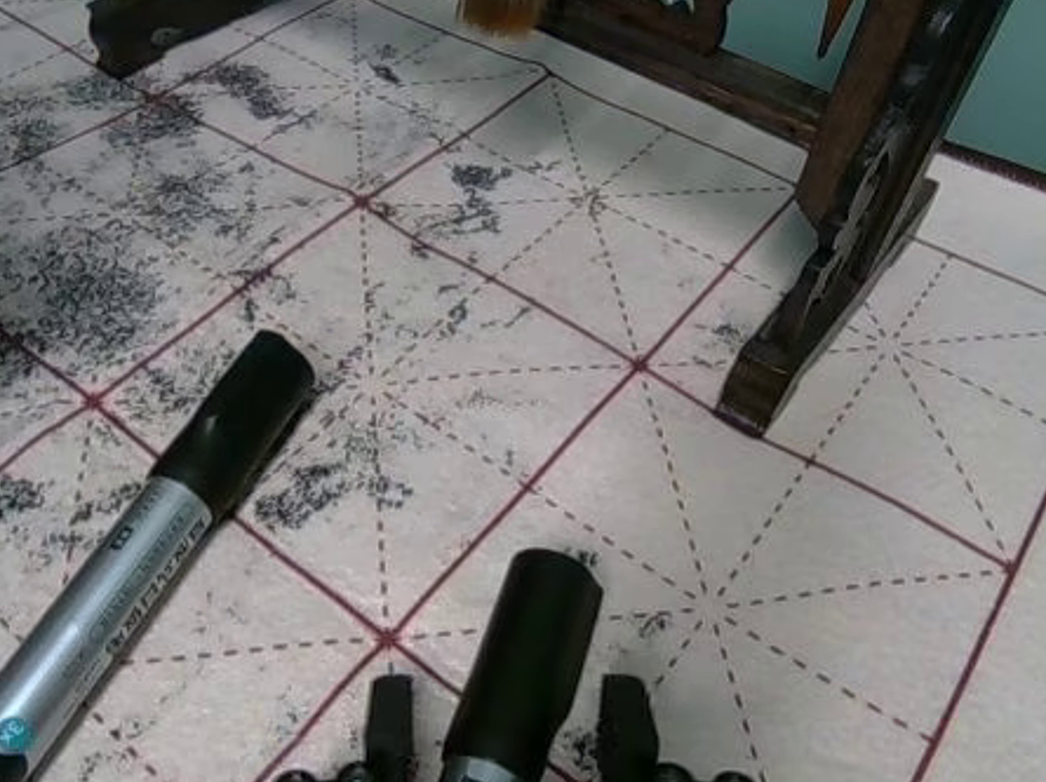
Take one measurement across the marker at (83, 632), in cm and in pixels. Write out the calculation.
Physical size ≈ 1.6 cm
Edges: (49, 606), (116, 658)
Size in pixels = √((116 − 49)² + (658 − 606)²) = 85 px
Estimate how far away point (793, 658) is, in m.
0.19
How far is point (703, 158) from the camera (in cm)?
30.2
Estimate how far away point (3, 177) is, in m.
0.29
